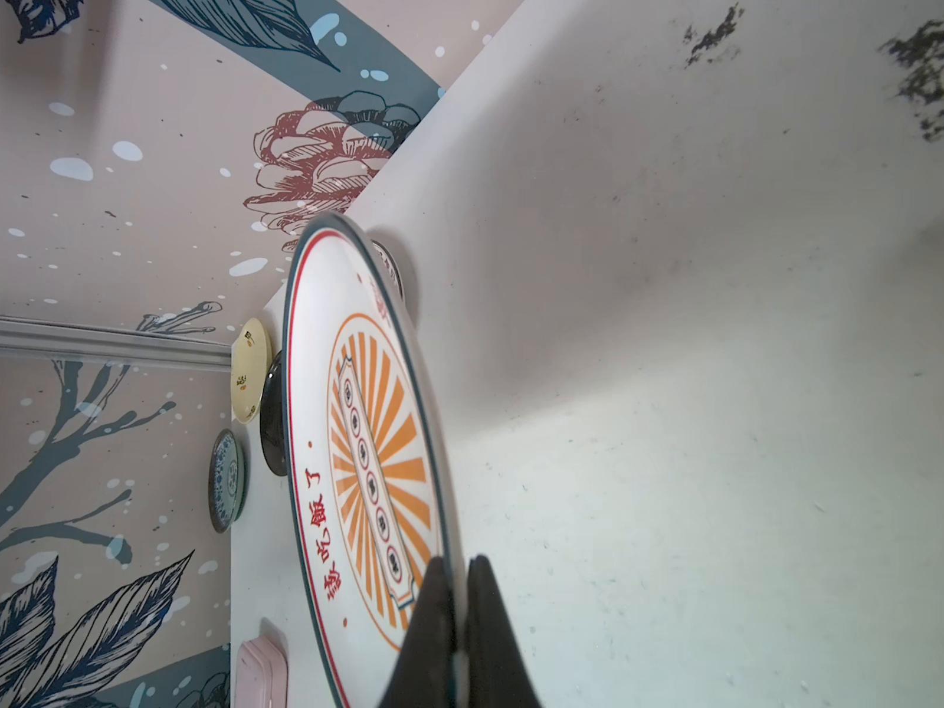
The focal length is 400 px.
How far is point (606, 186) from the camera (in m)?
0.244
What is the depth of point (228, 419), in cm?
75.6
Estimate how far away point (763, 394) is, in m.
0.179
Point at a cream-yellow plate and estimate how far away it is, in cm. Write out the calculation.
Position in the image: (254, 345)
Endpoints: (247, 421), (254, 318)
Apparent size = √((254 - 247)² + (421 - 318)²) = 103 px
Real size ≈ 14.8 cm
Depth = focal length · real size / apparent size = 400 · 14.8 / 103 = 57.5 cm
